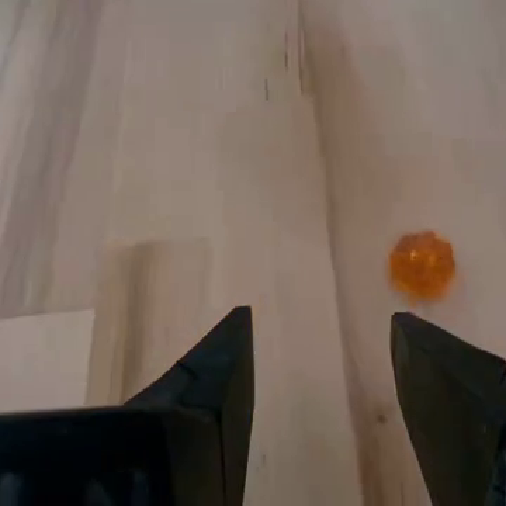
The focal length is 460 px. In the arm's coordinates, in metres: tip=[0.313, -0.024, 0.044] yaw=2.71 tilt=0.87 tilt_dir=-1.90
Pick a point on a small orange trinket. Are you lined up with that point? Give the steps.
Small orange trinket: pixel (420, 259)
Spot straight below the gripper: (356, 385)
Offset right in the image ≈ 0.025 m
Offset up in the image ≈ 0.041 m
Image right, in the arm's axes = (cos(yaw), sin(yaw)) = (cos(2.71), sin(2.71)) = (-0.908, 0.418)
Image up, in the arm's axes = (-sin(yaw), cos(yaw)) = (-0.418, -0.908)
Move = offset right × image right + offset up × image up = 0.025 × (-0.908, 0.418) + 0.041 × (-0.418, -0.908) = (-0.040, -0.027) m
New position = tip + move = (0.313, -0.024) + (-0.040, -0.027) = (0.273, -0.051) m
Length of the move = √((-0.040)² + (-0.027)²) = 0.048 m
Lined up (within 0.02 m)? 0.048 ≥ 0.02, so no
